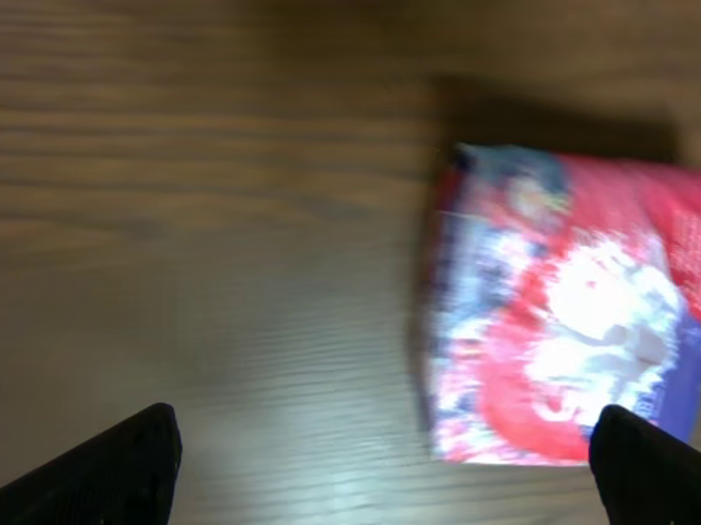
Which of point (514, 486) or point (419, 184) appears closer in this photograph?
point (419, 184)

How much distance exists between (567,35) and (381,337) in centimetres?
17.3

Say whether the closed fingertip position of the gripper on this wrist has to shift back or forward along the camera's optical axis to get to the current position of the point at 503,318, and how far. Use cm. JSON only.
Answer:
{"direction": "forward", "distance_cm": 8.6}

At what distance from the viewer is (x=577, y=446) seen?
0.188m

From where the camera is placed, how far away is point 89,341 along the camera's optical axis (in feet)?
0.773

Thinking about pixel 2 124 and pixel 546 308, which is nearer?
pixel 546 308

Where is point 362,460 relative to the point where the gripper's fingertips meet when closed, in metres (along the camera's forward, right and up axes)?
(0.154, 0.001, -0.070)

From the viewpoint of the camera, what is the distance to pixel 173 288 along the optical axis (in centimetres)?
23.3

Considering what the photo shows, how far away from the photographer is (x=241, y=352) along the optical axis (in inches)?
9.40

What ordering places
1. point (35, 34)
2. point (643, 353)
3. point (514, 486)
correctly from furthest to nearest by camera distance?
1. point (514, 486)
2. point (35, 34)
3. point (643, 353)

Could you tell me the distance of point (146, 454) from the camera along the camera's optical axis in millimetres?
86

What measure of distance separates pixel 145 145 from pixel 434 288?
147mm

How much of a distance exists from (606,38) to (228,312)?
0.749 feet

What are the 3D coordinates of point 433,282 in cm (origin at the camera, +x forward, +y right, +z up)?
(19.9, 3.5, -0.8)

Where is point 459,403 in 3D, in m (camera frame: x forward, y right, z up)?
(0.188, 0.044, -0.057)

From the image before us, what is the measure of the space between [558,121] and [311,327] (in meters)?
0.159

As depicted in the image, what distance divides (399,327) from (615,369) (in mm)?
100

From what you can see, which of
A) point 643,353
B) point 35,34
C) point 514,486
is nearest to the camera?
point 643,353

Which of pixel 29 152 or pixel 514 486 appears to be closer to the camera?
pixel 29 152

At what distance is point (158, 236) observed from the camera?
230mm

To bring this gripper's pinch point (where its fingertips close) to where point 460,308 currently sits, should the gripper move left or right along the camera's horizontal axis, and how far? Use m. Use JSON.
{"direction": "right", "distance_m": 0.037}

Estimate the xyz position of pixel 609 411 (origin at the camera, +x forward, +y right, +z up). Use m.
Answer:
(0.086, 0.049, -0.029)

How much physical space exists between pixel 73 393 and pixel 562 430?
22.7 centimetres

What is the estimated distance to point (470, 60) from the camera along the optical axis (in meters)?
0.222

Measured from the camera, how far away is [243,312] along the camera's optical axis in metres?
0.236

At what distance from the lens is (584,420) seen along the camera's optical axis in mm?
184

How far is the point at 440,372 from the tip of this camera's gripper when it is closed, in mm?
97
